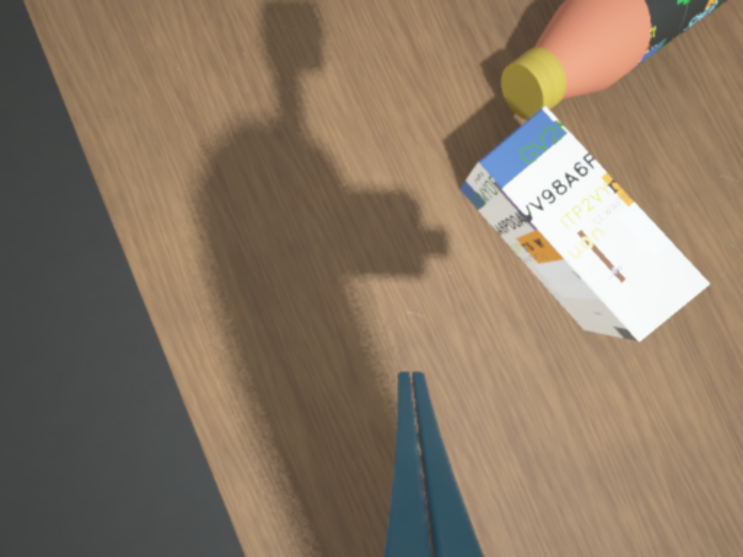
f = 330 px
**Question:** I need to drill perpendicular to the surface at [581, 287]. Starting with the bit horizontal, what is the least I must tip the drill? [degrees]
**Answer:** 1

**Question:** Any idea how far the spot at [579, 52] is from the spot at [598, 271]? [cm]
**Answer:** 10.2

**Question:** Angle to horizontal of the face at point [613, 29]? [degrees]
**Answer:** 28

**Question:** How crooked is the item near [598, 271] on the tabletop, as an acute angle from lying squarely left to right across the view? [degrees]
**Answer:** 50

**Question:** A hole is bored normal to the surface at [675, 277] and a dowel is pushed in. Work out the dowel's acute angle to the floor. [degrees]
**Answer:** 90

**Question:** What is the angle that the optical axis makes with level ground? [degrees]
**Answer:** 86

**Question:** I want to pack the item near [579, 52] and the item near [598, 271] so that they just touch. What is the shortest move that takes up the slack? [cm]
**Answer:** 0.8

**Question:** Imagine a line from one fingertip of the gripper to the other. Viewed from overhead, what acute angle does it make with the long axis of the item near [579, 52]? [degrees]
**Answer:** 37

